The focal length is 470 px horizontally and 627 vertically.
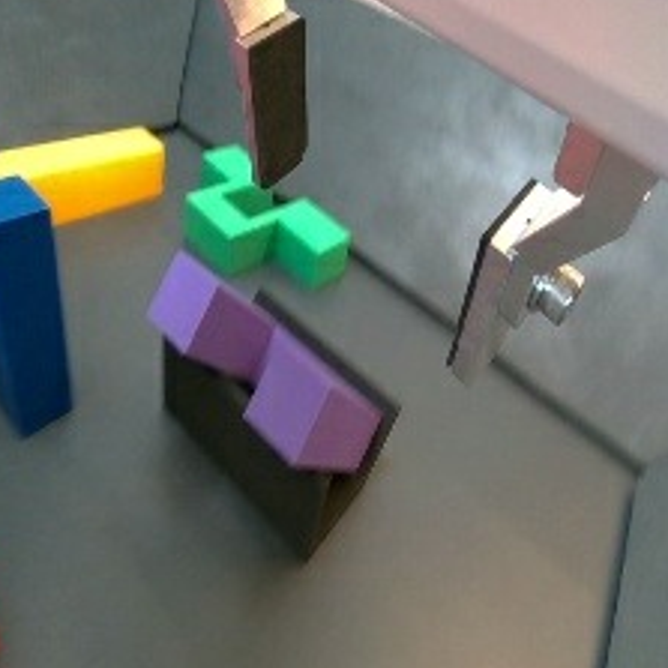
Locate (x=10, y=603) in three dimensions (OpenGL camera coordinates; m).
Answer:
(-0.144, -0.090, -0.206)

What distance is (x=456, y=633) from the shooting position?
9.62 inches

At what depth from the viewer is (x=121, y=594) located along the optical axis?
0.219 meters

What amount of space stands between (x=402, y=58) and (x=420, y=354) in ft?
0.831

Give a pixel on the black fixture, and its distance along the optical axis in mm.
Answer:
(256, 465), 251 mm

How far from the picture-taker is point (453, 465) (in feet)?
1.054

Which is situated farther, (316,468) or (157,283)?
(157,283)

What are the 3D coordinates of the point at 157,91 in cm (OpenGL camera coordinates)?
(-20.5, 21.2, -54.5)

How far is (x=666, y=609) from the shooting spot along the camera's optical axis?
25.4cm

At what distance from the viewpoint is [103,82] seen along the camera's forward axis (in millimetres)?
496

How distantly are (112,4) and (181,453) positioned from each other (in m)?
0.428

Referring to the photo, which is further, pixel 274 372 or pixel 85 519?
pixel 85 519

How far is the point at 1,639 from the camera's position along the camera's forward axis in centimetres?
19.6

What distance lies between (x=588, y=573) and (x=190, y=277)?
0.893 ft

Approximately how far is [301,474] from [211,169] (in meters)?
0.310

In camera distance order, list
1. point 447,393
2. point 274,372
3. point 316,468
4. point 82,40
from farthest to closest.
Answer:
1. point 82,40
2. point 447,393
3. point 316,468
4. point 274,372

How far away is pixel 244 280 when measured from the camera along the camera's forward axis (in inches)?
15.87

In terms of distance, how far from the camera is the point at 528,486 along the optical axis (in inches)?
12.81
